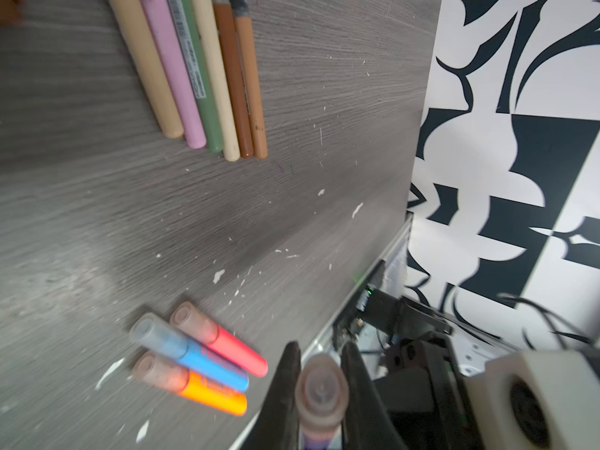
how about the spot at pixel (306, 230), is it farther than 15 cm from the camera
(Y/N)
Answer:
Y
What's the z-distance of the spot at pixel (182, 72) from the camera in centimetres?
Answer:
around 13.0 cm
Which of the spot at pixel (407, 350) and the spot at pixel (484, 89) is the camera farther from?
Answer:
the spot at pixel (484, 89)
